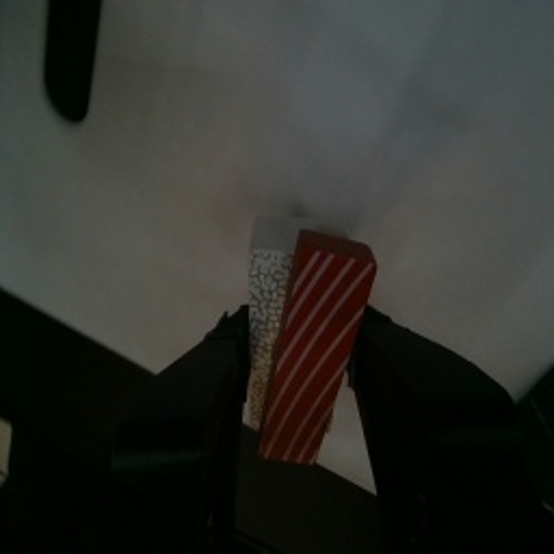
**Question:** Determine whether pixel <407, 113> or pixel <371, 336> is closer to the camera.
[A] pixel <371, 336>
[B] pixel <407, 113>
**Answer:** [A] pixel <371, 336>

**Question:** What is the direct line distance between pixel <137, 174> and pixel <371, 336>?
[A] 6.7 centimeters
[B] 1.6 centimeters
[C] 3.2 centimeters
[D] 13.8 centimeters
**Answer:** [D] 13.8 centimeters

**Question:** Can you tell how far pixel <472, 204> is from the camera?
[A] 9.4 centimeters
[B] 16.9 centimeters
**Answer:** [B] 16.9 centimeters

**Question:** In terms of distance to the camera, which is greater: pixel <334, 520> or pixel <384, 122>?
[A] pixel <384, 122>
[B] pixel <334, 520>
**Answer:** [B] pixel <334, 520>

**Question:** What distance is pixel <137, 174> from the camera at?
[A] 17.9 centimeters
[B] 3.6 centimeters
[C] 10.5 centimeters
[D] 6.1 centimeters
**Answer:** [A] 17.9 centimeters

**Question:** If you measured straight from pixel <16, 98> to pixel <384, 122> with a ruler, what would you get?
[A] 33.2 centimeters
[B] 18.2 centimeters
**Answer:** [B] 18.2 centimeters

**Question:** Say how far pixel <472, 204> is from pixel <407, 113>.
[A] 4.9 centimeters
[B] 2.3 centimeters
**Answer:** [A] 4.9 centimeters

